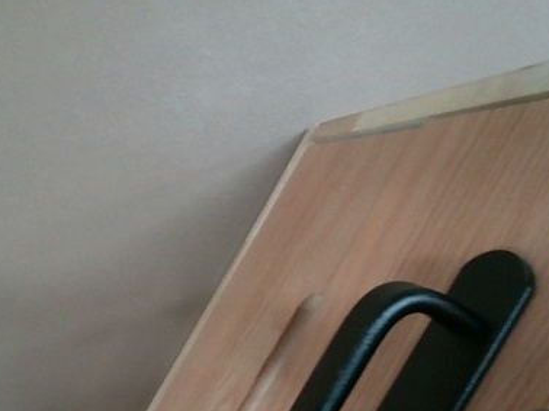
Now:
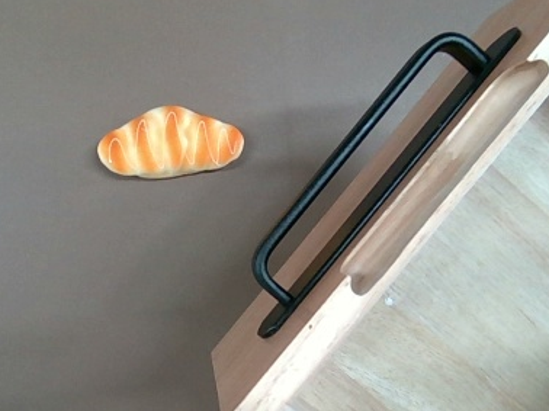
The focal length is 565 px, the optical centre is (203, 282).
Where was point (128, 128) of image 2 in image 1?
out of view
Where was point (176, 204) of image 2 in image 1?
out of view
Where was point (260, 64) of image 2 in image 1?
out of view
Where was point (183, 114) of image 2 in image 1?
out of view
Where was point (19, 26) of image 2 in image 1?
out of view
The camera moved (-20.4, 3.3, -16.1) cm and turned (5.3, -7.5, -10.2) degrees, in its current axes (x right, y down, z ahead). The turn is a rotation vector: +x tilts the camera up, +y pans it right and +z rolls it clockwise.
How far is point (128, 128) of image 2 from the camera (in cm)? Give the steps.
In image 1: out of view, so can't triangulate
Estimated depth ~ 51.7 cm
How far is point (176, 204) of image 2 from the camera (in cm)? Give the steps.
In image 1: out of view, so can't triangulate
Estimated depth ~ 54.6 cm
